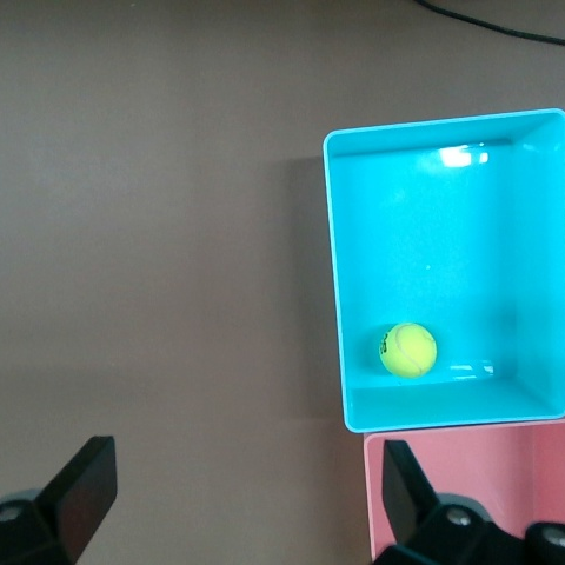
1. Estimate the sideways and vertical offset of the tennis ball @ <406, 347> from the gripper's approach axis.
right: 15.3 cm, down: 5.2 cm
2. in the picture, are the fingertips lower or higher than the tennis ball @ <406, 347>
lower
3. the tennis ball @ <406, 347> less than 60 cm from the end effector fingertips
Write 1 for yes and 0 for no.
1
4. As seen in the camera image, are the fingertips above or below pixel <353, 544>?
above
